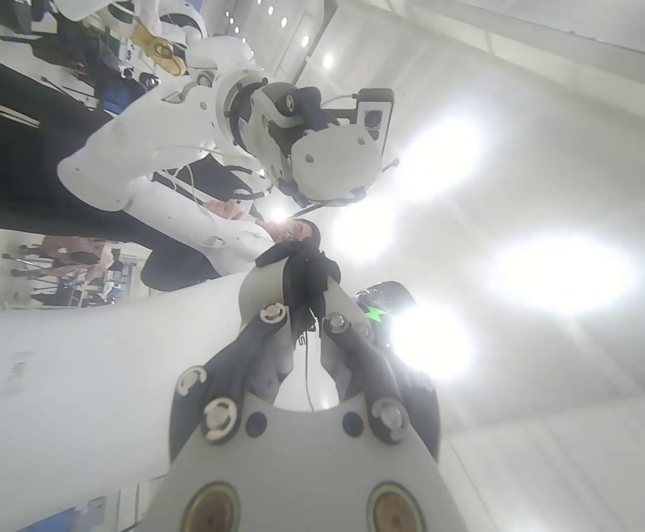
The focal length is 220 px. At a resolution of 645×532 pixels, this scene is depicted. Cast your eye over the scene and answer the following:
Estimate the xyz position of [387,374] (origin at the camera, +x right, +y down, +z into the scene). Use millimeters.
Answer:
(24, 34, 70)

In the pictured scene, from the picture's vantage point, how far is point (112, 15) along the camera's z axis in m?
1.720

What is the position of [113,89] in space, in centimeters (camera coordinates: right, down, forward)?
(-254.9, -226.1, 291.3)

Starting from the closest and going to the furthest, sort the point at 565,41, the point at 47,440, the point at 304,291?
the point at 304,291 < the point at 47,440 < the point at 565,41

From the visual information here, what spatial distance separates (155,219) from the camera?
43.0 cm

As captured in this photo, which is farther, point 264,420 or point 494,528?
point 494,528

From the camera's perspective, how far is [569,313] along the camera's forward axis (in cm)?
369.6

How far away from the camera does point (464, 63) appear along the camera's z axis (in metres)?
4.397

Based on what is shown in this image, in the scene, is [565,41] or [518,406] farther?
[518,406]

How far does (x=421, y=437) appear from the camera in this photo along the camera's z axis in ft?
0.200

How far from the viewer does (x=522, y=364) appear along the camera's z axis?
13.263ft

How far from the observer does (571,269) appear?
365.2 centimetres

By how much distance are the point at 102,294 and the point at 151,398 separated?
500.5cm

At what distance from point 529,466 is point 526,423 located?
28.97 inches

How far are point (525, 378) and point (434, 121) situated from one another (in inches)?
205.05

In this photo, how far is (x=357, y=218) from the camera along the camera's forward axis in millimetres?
5508

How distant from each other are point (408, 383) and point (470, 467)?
675.3cm
